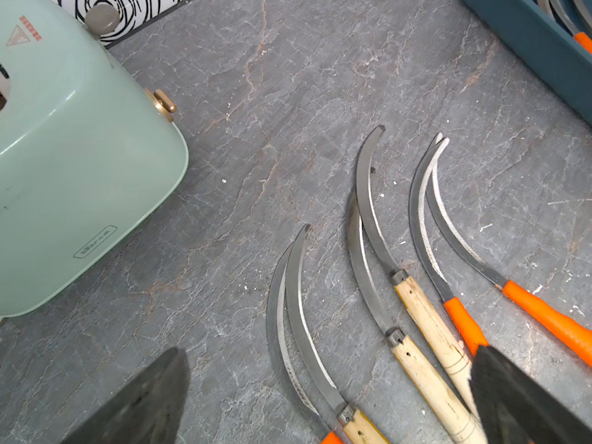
how much to nudge the hand left or right for the mint-green toaster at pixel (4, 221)
In cm, please. Leave out the unit. Positive means right.
Answer: -21.5
What is the depth value of the mint-green toaster in cm? Leave out the unit.
Answer: 20.5
